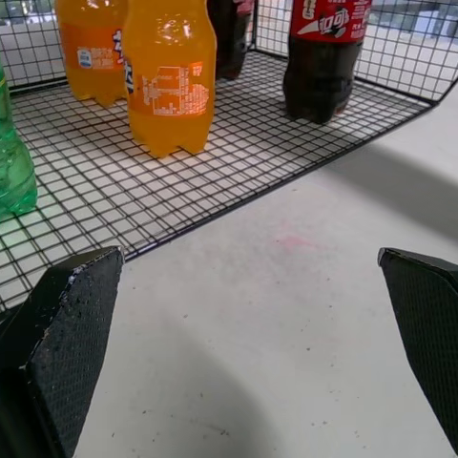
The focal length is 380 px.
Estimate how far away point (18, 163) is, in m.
0.200
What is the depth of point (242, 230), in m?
0.213
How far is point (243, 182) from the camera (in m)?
0.253
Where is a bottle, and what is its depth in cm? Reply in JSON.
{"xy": [327, 29], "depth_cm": 27.9}
